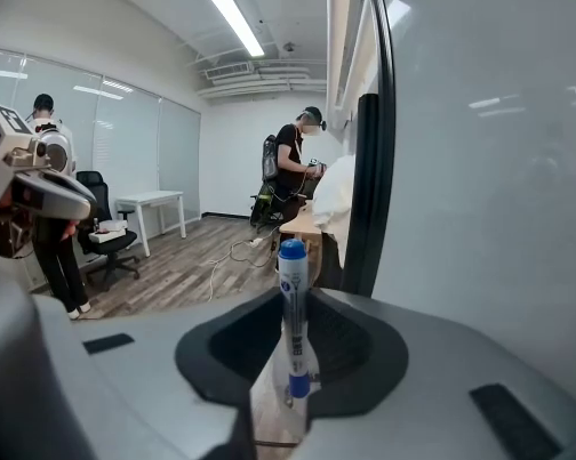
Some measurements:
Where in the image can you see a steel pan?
not visible
If I'm looking through this camera, how far away is the spot at pixel (441, 127)?
2.1 inches
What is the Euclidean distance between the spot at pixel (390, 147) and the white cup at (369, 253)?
not in frame
Which is nearer to the camera, would you say: the blue cap or the spot at pixel (305, 50)?
the blue cap
Need the farther of the spot at pixel (318, 80) and the spot at pixel (361, 272) from the camera.
the spot at pixel (318, 80)
What depth would a depth sensor at the camera report for the person at (298, 177)?
55.7 inches
